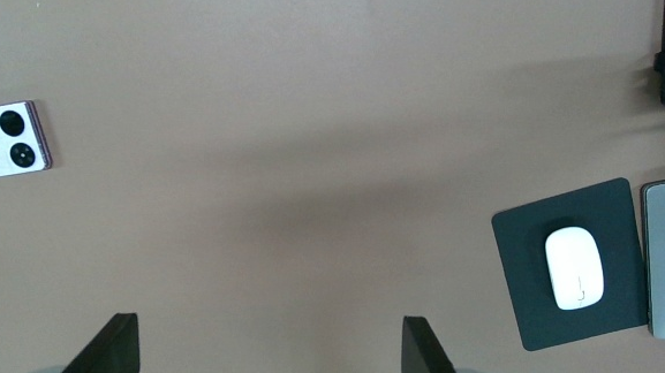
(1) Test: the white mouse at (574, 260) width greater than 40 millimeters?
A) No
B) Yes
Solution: B
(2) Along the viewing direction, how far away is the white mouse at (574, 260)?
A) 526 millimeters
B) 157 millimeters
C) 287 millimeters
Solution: A
